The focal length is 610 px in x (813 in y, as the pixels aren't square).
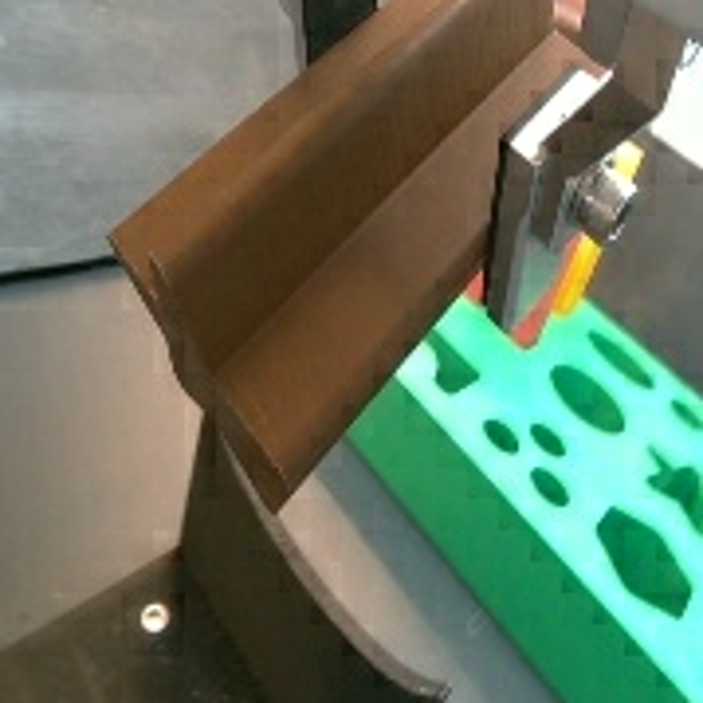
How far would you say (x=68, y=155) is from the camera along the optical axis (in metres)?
0.378

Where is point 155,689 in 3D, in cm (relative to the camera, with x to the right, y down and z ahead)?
(-7.1, 9.2, 23.1)

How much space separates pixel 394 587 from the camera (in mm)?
306

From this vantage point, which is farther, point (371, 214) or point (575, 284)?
point (575, 284)

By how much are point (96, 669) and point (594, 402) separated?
12.46 inches

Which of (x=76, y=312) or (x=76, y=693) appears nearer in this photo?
(x=76, y=693)

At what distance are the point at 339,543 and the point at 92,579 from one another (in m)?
0.113

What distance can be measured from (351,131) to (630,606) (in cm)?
23.6

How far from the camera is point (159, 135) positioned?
421 millimetres

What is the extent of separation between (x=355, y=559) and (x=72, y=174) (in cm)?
24.3

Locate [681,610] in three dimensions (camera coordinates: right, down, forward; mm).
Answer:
(161, 95, 291)

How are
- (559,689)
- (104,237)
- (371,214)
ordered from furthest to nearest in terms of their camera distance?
(104,237), (559,689), (371,214)

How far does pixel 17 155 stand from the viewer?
35.7cm

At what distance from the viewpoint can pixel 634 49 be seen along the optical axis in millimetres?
88

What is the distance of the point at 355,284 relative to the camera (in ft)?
0.369

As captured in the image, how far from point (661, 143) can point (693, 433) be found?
21.8 cm

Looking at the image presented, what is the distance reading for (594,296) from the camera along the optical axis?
0.554 meters

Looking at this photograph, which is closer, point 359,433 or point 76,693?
point 76,693

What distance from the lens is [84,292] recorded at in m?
0.370

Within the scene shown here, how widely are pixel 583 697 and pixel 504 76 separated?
0.779 feet

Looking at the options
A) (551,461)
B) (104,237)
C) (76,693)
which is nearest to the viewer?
(76,693)

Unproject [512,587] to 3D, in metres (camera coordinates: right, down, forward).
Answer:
(0.080, 0.087, 0.301)

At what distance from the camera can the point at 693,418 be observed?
0.424 meters
